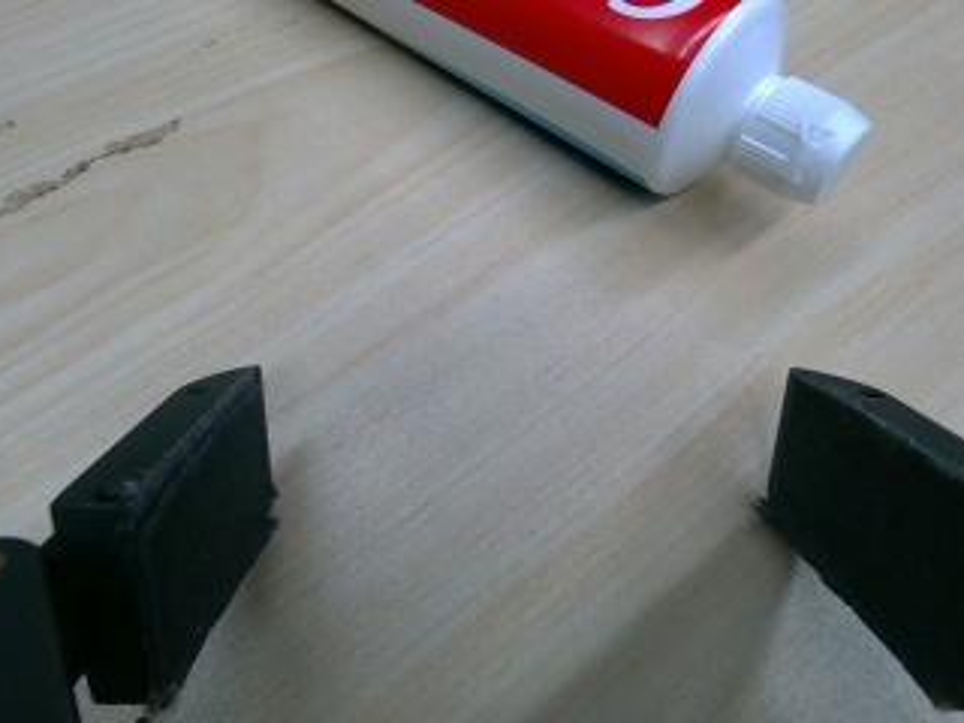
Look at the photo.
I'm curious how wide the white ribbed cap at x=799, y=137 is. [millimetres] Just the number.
19

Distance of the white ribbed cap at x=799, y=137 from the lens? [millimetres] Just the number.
107

